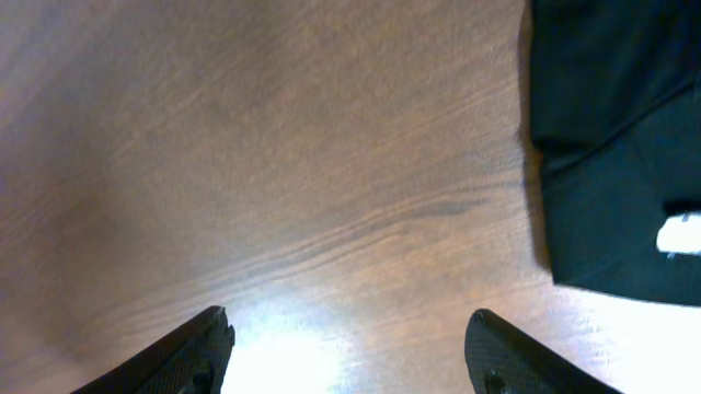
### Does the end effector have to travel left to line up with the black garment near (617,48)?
no

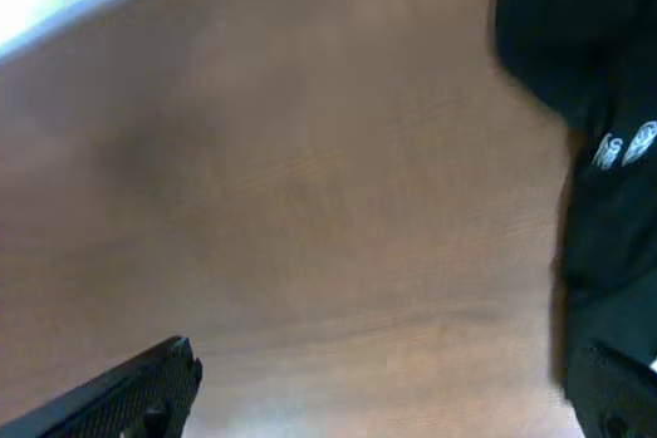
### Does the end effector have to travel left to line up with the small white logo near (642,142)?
no

